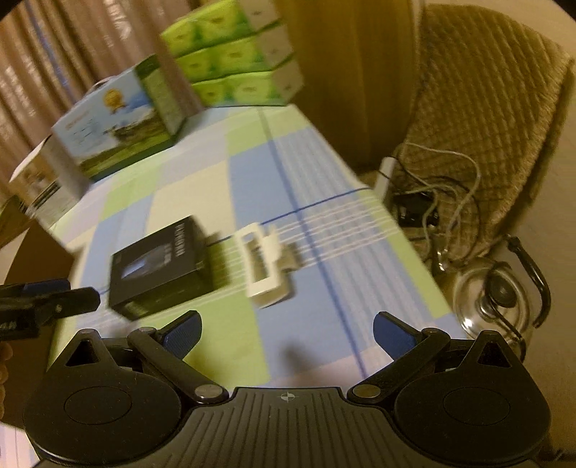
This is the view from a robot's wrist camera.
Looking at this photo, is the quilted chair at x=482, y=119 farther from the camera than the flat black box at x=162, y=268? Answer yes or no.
Yes
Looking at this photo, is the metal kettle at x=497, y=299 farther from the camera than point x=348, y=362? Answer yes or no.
Yes
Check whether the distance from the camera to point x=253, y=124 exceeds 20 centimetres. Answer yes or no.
Yes
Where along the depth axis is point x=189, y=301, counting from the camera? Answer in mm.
Its depth is about 278 millimetres.
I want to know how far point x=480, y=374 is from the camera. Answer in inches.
Point x=480, y=374 sits about 2.1 inches away.
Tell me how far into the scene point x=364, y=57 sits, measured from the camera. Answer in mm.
It's roughly 582 millimetres from the lens.
